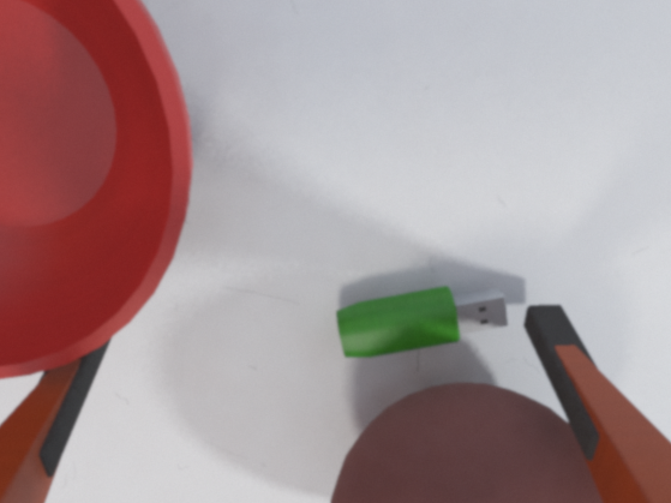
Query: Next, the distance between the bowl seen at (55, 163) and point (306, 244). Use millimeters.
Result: 60 mm
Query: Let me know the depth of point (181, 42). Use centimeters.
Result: 12.9 cm
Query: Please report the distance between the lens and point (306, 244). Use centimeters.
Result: 14.7 cm
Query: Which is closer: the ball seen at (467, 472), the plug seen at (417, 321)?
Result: the ball
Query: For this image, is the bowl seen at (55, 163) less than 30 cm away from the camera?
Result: yes
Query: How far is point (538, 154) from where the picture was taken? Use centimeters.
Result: 13.9 cm
